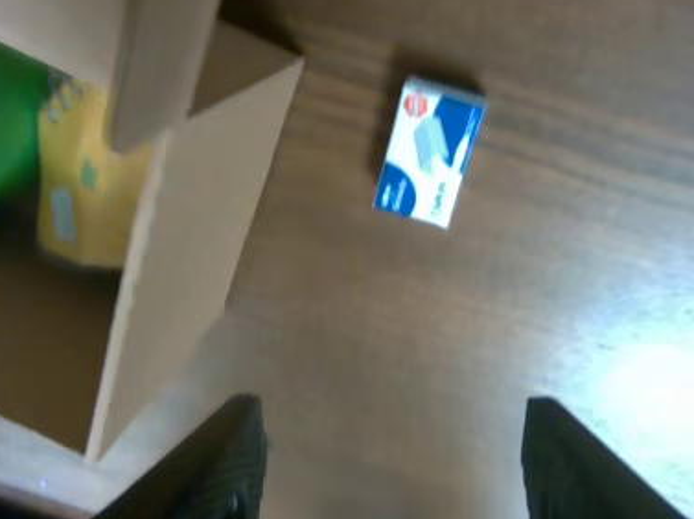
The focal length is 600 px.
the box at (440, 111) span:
2.1 in.
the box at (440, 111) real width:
1.2 in.
